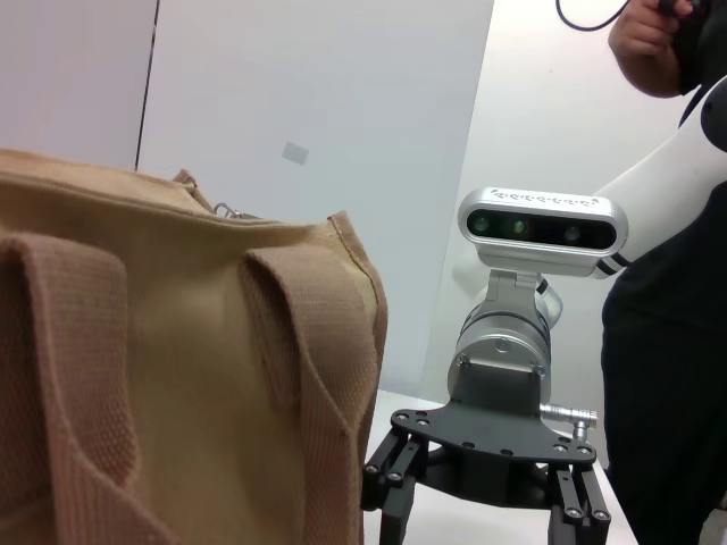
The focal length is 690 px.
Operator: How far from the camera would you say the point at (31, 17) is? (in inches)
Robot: Approximately 24 in.
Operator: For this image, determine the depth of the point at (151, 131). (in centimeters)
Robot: Approximately 84 cm.
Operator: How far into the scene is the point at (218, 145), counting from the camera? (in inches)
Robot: Approximately 33 in.
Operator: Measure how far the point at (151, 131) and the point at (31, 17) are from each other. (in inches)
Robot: Approximately 9 in.
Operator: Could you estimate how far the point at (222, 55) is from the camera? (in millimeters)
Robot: Approximately 832 mm.
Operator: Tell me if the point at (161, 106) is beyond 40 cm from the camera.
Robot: Yes.
